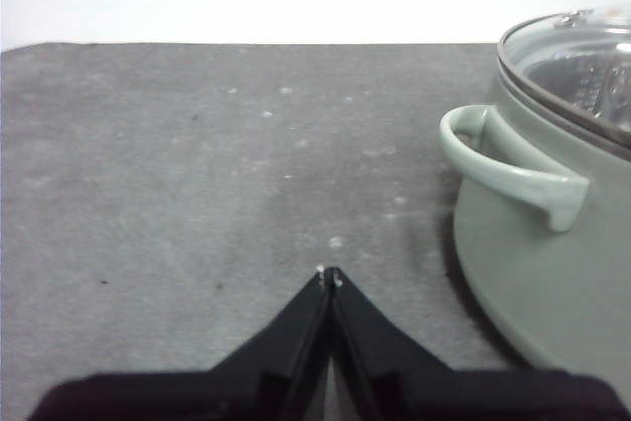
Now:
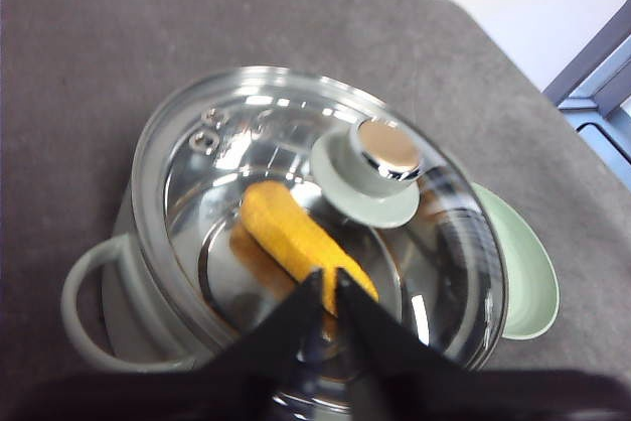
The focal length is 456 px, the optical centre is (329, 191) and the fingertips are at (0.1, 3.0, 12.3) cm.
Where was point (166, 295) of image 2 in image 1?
[553, 106]
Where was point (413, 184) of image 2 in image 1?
out of view
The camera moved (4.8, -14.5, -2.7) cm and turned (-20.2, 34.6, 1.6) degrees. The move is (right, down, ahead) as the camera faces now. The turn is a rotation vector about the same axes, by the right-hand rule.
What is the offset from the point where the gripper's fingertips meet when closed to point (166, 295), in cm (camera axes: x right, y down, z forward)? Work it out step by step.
In image 1: (553, 106)
Lens distortion: small
Without the rotation = (553, 106) rotated by (20.2, -34.6, -1.6) degrees = (263, -69)
Disparity in y = -69 - 295 = -364 px
Pixels from centre = -69 - 191 = -260 px
Depth = (focal length · move down - pixels from centre · move ahead) / disparity = (456 · (-14.5) - (-260) · (-2.7)) / (-364) = (-6612 - 702) / (-364) = -7314 / (-364) = 20.1 cm
Right of the camera = (x - centre x) · depth / focal length = (166 - 329) · 20.1 / 456 = -7.2 cm
Down from the camera = (y - centre y) · depth / focal length = (295 - 191) · 20.1 / 456 = 4.6 cm
From the fingertips = (right, down, depth) - fingertips = (-7.2, 4.6, 20.1) - (0.1, 3.0, 12.3) = (-7.3, 1.6, 7.8) cm
Between the fingers? no
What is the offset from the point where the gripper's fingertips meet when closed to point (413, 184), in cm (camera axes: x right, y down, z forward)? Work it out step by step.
In image 1: out of view, so can't triangulate
Estimated depth ≈ 27.0 cm
Right of the camera = (x - centre x) · depth / focal length = (413 - 329) · 27.0 / 456 = 5.0 cm
Down from the camera = (y - centre y) · depth / focal length = (184 - 191) · 27.0 / 456 = -0.4 cm
From the fingertips = (right, down, depth) - fingertips = (5.0, -0.4, 27.0) - (0.1, 3.0, 12.3) = (4.9, -3.4, 14.7) cm
Between the fingers? no
